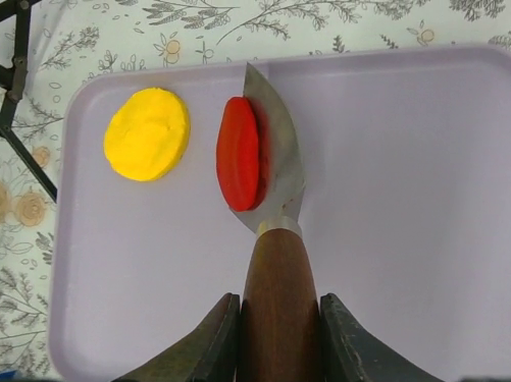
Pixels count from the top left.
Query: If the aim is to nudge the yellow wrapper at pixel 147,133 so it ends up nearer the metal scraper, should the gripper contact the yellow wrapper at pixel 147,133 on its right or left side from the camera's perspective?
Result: Left
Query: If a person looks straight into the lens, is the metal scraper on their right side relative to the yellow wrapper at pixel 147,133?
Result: No
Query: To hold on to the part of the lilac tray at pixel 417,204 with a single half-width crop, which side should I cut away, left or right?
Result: Left
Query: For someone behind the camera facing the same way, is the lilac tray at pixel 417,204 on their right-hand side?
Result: Yes
